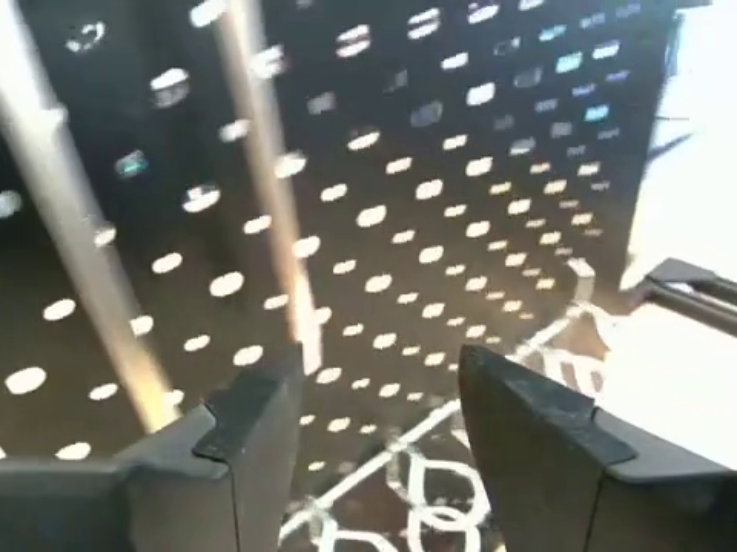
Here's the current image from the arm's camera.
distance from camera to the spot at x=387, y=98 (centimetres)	15
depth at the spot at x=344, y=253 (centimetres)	16
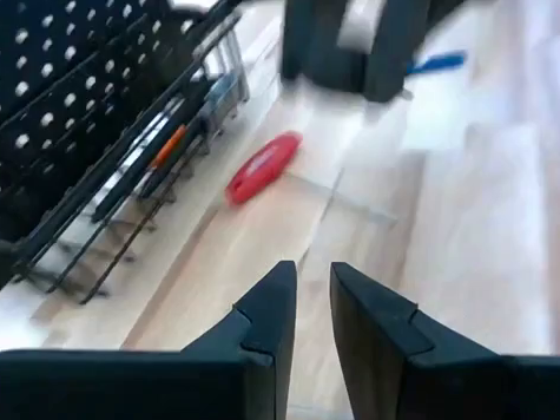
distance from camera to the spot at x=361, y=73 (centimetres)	13
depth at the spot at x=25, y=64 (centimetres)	27
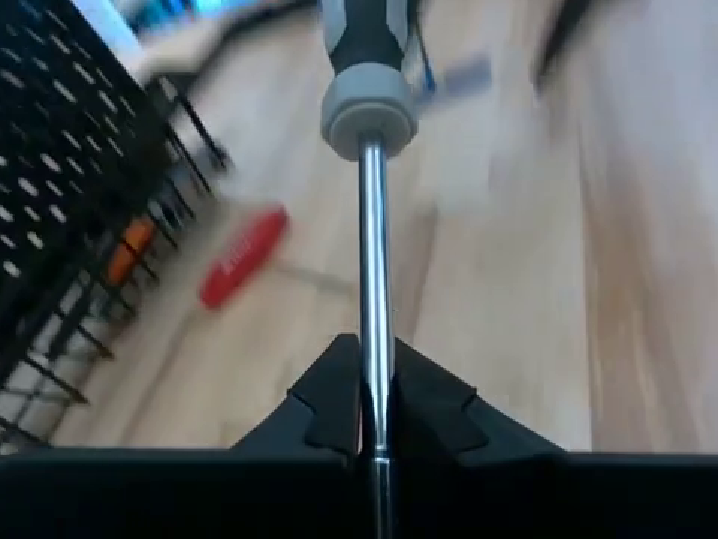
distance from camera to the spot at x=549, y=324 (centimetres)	19
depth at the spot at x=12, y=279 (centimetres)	30
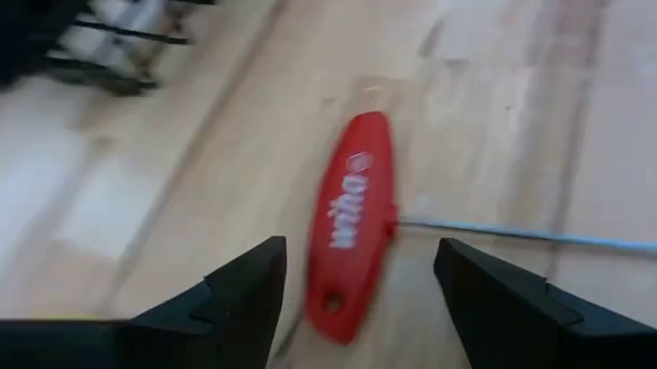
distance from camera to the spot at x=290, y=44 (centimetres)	17
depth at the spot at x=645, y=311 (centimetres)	9
